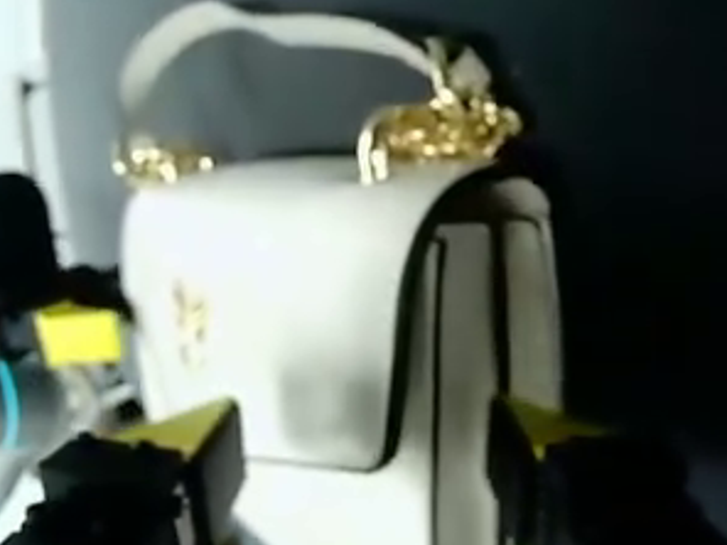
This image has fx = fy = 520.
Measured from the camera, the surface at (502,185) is 11.1cm away.
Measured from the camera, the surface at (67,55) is 56.0cm away.
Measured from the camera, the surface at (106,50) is 39.0cm away.
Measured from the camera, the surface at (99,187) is 51.5cm away.
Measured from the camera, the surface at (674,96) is 8.8cm away.
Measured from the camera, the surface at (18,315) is 24.5cm away.
